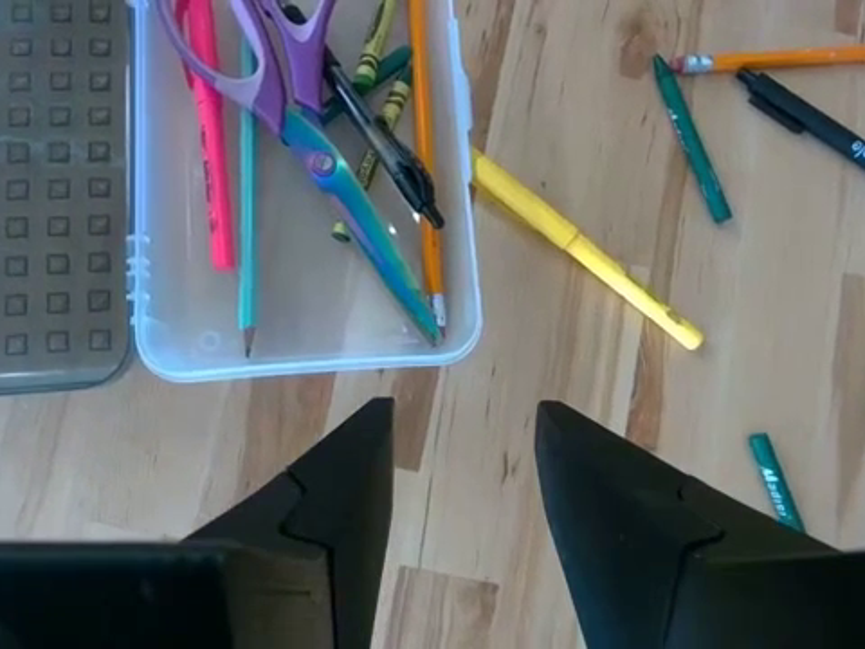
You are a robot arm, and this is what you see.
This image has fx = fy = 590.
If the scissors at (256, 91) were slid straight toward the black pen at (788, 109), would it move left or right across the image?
right
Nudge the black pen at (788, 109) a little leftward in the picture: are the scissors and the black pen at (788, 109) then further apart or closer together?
closer together
